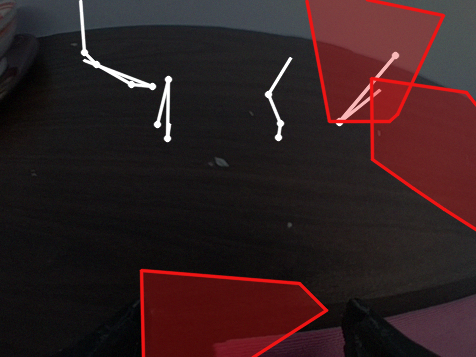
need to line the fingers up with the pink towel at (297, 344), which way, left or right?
right
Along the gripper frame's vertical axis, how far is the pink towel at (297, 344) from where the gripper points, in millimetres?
30 mm down
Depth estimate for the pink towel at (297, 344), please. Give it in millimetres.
107 mm
